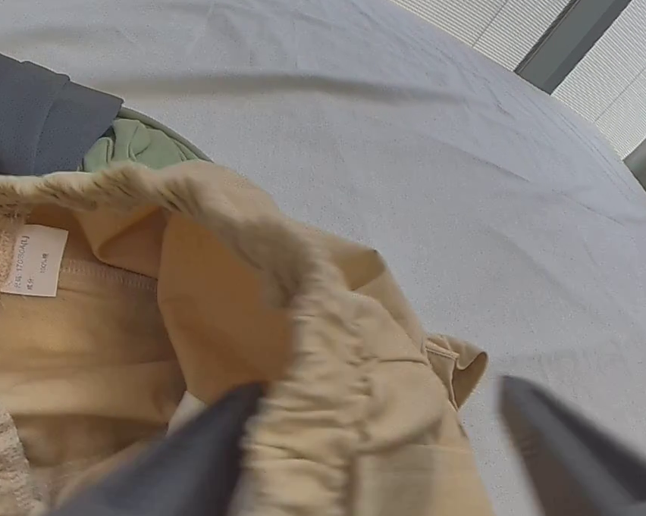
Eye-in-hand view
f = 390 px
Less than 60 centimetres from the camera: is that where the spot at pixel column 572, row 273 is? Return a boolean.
true
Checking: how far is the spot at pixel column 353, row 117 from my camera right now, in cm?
41.4
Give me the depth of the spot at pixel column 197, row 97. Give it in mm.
311
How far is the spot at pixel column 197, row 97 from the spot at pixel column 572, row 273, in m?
0.477
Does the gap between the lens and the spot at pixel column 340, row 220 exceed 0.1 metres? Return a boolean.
true
